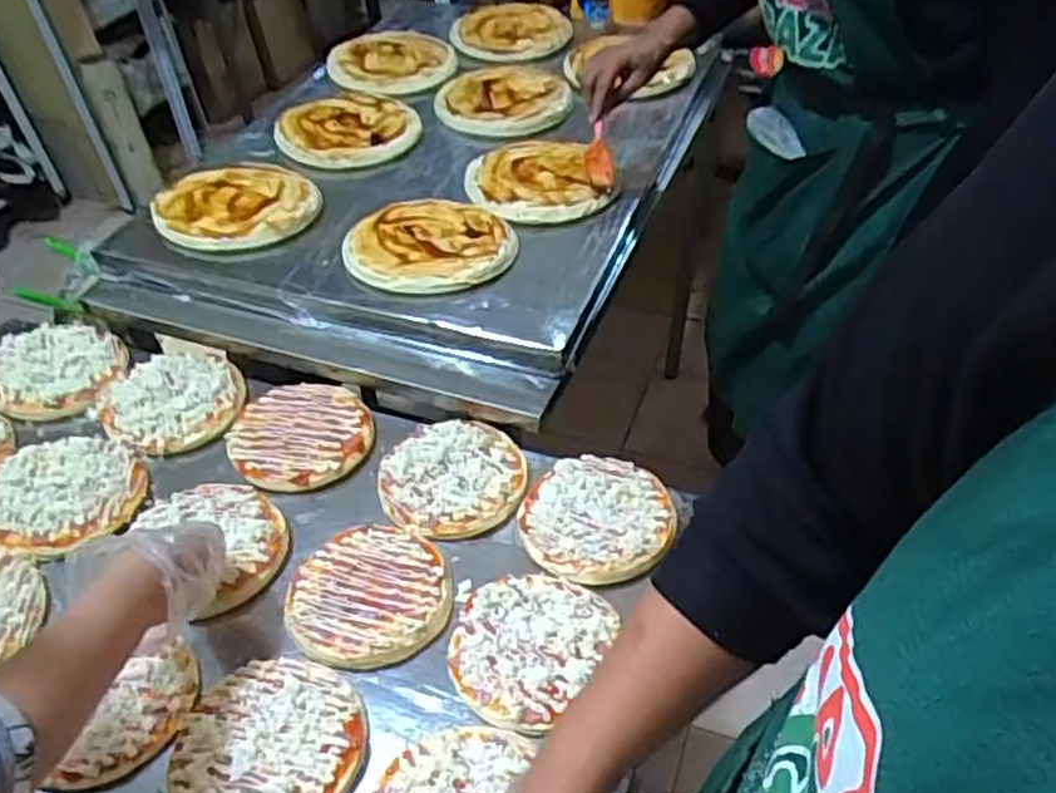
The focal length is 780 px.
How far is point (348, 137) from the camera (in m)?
1.161
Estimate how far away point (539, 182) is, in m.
1.044
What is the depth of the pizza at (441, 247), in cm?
94.9
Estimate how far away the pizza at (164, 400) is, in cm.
88.8
